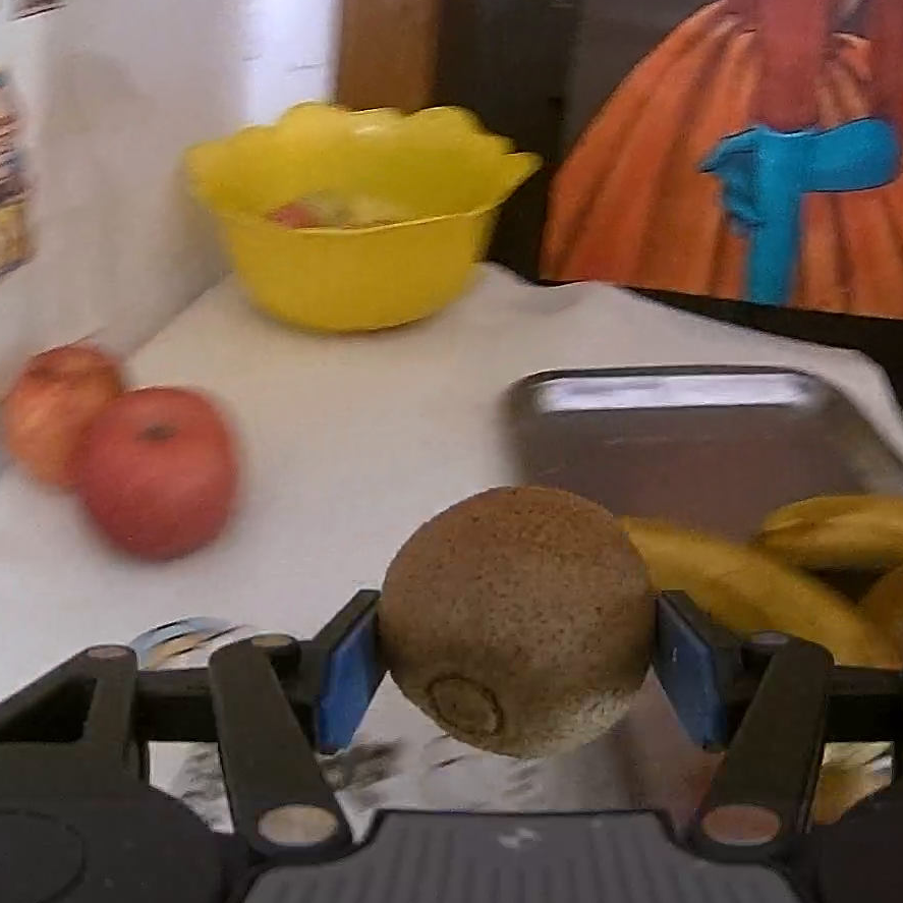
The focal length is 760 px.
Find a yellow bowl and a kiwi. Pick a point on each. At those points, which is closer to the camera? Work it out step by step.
Yellow bowl: pixel (337, 279), depth ≈ 41.7 cm
Kiwi: pixel (517, 610), depth ≈ 12.4 cm
Compare the depths: 12.4 < 41.7
Closer to the camera: kiwi
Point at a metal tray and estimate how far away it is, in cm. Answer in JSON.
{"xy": [698, 445], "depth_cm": 39.3}
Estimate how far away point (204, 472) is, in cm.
26.3
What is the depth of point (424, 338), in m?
0.478
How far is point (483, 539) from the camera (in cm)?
13.6
